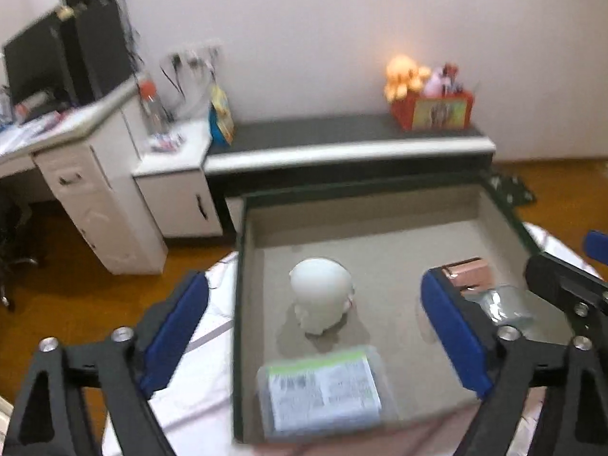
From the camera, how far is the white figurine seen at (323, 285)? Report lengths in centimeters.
Roughly 19.9 centimeters from the viewpoint.
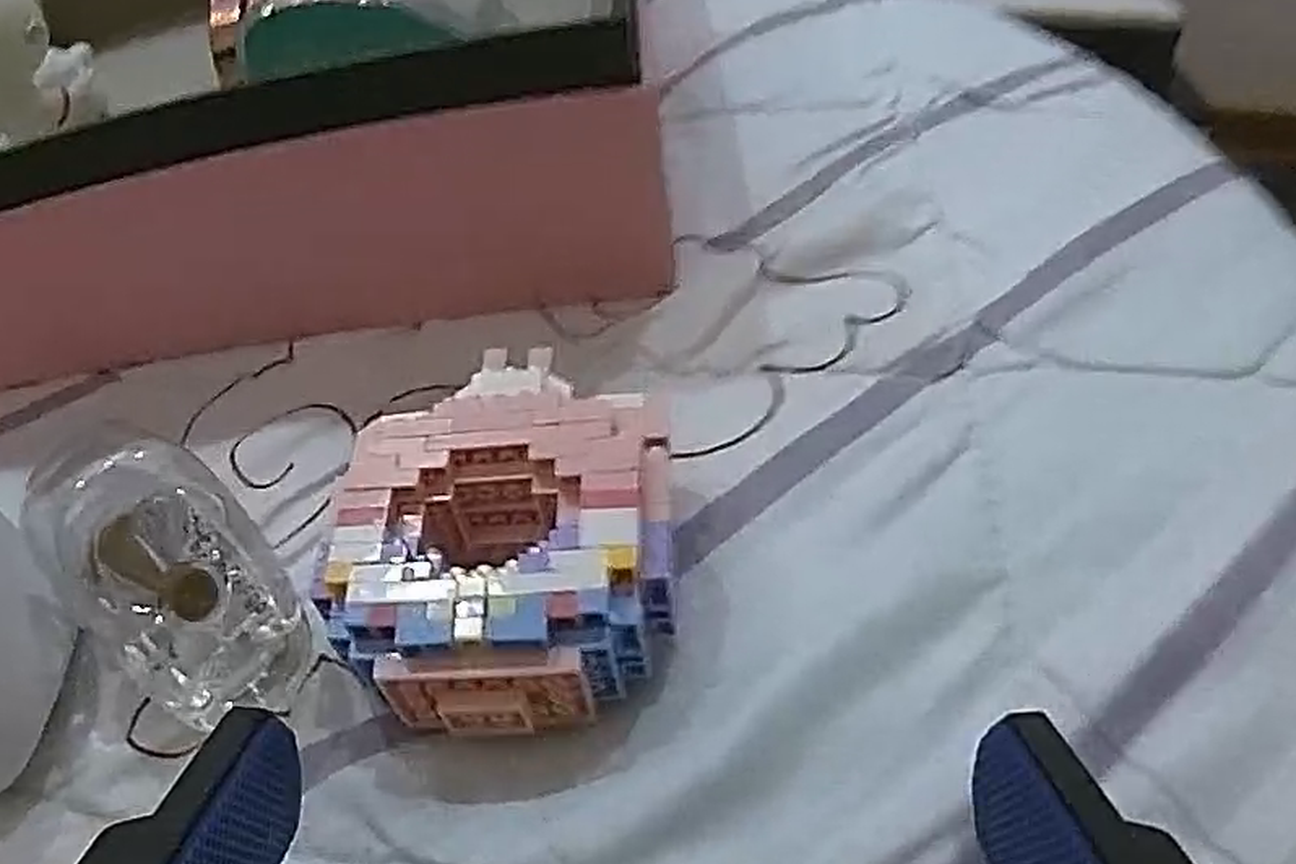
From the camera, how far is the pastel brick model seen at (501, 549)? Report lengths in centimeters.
Roughly 13.3 centimeters from the viewpoint.
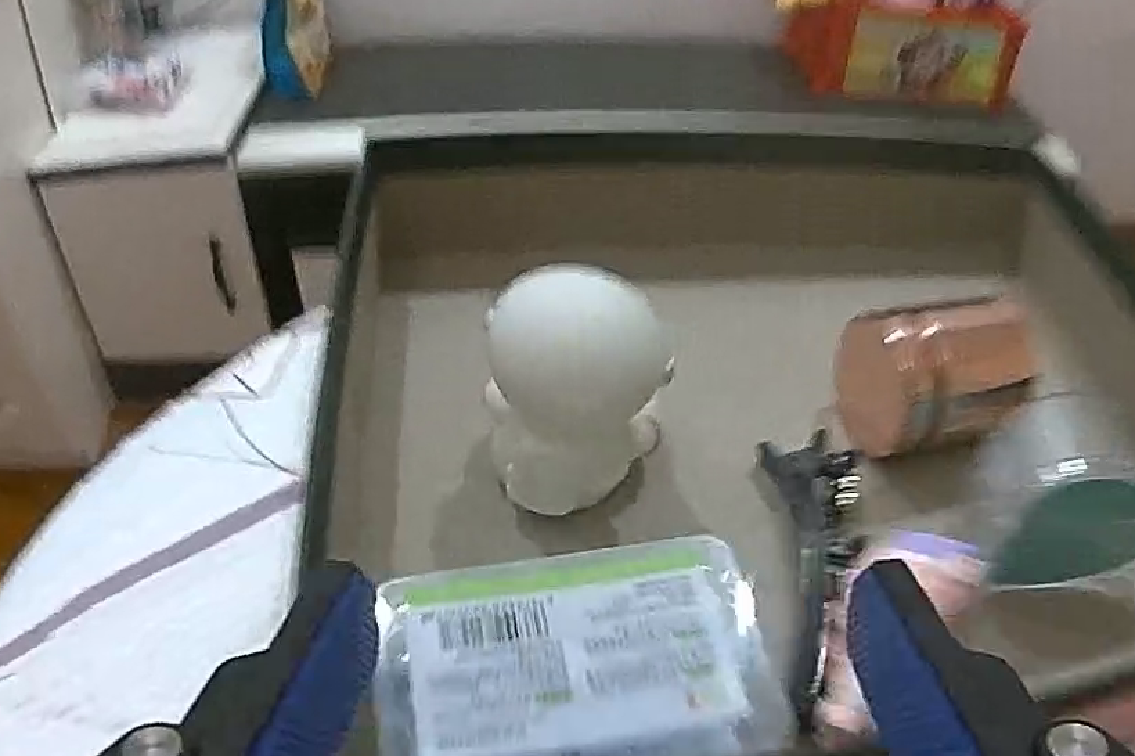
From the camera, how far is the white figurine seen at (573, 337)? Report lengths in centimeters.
Roughly 20.6 centimeters from the viewpoint.
